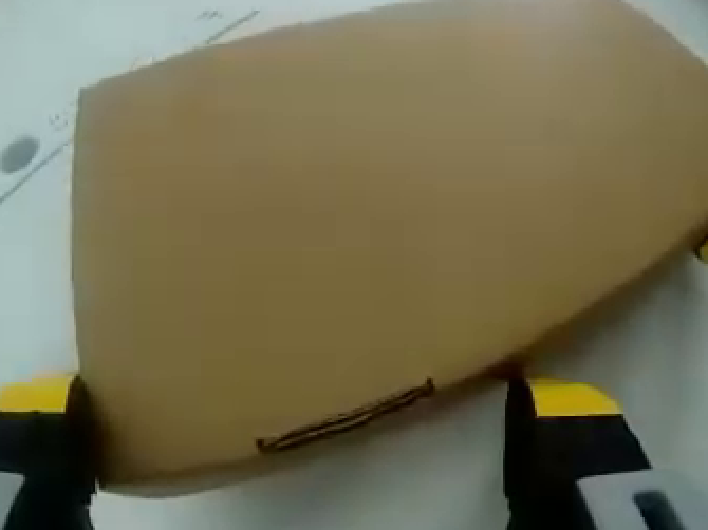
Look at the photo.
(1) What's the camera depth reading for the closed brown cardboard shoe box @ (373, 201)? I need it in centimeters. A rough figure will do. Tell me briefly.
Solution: Close to 13 centimetres.
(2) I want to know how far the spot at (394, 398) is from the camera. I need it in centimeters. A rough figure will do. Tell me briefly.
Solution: Depth: 10 centimetres.
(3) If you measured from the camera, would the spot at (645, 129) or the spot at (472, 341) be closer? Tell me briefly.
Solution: The spot at (472, 341) is the nearer one.
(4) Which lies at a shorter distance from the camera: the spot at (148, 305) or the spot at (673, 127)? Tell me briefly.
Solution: It looks like the spot at (148, 305) is nearer.
